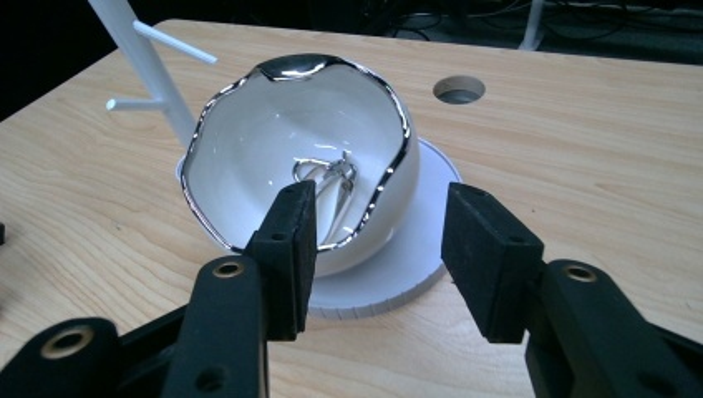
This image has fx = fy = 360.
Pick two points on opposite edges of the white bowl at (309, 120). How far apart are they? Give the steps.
Real span ≈ 13.4 cm
Edge pixels: (197, 127), (412, 192)
Span in pixels = √((412 − 197)² + (192 − 127)²) = 225 px
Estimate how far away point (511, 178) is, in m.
0.27
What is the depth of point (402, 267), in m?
0.22
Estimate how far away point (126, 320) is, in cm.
25.0
